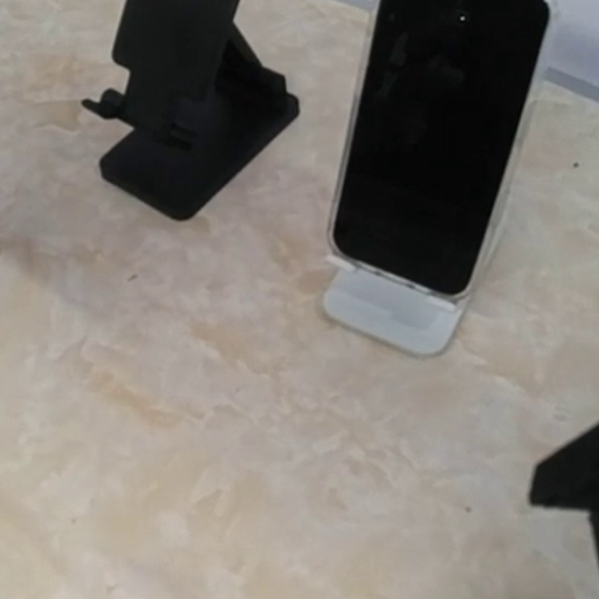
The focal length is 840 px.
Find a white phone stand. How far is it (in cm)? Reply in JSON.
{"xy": [402, 316], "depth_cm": 41.3}
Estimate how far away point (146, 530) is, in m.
0.368
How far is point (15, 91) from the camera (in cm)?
54.6
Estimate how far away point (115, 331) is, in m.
0.430
